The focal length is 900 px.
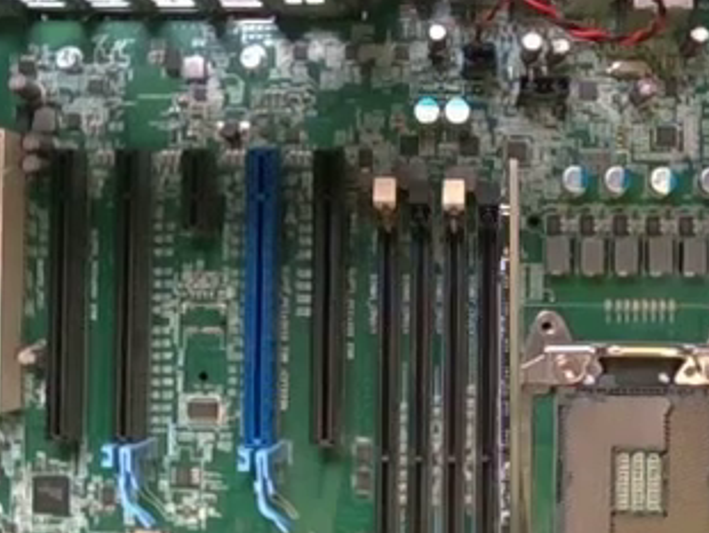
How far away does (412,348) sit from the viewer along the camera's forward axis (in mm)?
277

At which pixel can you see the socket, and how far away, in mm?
[639,481], 268 mm

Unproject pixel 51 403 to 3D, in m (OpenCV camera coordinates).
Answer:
(-0.092, 0.042, 0.284)

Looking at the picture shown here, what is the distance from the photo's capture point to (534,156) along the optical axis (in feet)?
0.91

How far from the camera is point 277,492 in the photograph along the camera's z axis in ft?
0.93

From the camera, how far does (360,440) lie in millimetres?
280

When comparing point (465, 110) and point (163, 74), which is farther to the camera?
point (163, 74)

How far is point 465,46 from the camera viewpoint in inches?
10.36

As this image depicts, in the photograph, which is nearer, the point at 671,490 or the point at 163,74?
the point at 671,490

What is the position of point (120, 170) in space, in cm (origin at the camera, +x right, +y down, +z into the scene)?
(-7.2, -3.0, 28.6)

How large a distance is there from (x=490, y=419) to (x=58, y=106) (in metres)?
0.17

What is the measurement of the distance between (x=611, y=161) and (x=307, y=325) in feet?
0.35

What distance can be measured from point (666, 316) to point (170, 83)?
0.17 m

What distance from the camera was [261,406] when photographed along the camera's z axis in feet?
0.91

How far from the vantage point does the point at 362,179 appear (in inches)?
11.15

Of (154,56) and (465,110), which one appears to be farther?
(154,56)

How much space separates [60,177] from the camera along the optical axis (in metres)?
0.29

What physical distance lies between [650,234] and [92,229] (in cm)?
17.4

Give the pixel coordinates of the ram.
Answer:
(513,376)
